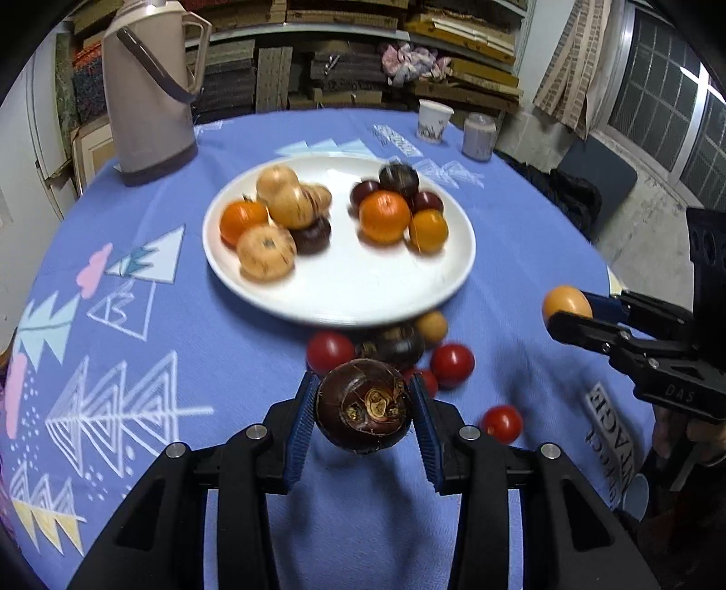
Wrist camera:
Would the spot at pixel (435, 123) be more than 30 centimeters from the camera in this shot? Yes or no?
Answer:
Yes.
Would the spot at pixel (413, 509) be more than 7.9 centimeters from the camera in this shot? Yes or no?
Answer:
Yes.
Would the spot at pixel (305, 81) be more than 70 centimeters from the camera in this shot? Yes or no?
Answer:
Yes.
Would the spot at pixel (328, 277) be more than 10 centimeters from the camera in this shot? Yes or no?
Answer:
Yes.
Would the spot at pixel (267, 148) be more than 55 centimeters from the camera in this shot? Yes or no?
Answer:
No.
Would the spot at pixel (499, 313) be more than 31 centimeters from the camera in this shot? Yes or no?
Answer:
No.
